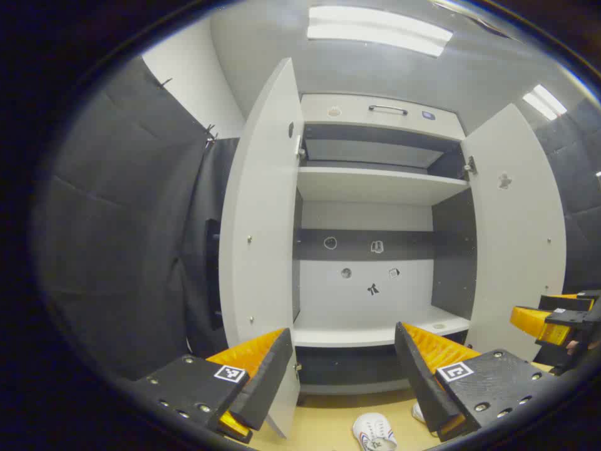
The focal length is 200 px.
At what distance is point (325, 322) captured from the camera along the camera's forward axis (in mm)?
477

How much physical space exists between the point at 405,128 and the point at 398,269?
48.9cm

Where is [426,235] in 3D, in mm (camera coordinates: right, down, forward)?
(405, 36, 556)

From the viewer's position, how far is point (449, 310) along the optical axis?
0.42 meters

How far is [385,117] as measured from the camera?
1.477ft

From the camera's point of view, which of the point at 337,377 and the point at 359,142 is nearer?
the point at 337,377

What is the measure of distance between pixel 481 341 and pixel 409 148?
68.1cm

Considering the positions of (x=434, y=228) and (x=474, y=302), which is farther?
(x=434, y=228)

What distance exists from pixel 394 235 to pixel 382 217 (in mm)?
76

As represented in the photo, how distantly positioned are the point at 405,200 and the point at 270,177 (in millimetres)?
455

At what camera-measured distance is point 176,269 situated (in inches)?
27.42

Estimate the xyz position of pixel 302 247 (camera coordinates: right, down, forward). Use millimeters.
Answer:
(4, 78, 619)

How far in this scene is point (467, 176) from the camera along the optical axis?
1.224ft

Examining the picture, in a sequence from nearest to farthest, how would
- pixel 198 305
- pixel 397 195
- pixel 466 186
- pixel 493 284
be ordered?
pixel 493 284
pixel 466 186
pixel 397 195
pixel 198 305

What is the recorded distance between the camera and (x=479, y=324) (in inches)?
10.96

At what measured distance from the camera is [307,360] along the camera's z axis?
0.52 metres

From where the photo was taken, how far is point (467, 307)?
0.34m

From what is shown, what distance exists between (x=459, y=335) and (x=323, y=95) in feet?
2.92

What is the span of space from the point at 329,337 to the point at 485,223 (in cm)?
47.2

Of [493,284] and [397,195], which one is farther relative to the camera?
[397,195]

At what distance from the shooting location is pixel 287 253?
37.8cm

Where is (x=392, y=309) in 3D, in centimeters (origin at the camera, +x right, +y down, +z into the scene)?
(28.8, 31.6, 54.8)

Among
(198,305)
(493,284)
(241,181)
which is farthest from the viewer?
(198,305)
